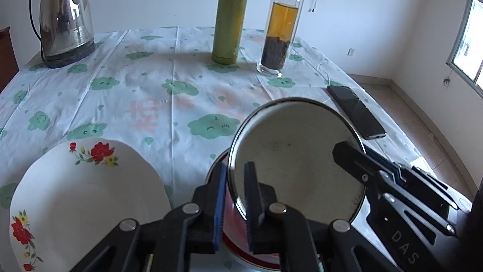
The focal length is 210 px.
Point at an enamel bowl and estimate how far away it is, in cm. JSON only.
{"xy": [295, 156], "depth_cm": 16.2}
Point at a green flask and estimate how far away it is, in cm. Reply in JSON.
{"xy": [230, 21], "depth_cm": 38.8}
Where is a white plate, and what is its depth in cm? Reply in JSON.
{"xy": [84, 206], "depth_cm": 15.0}
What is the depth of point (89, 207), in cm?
15.2
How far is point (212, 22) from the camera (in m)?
1.631
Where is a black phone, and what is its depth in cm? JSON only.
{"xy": [356, 110], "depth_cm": 37.2}
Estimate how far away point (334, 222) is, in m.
0.066
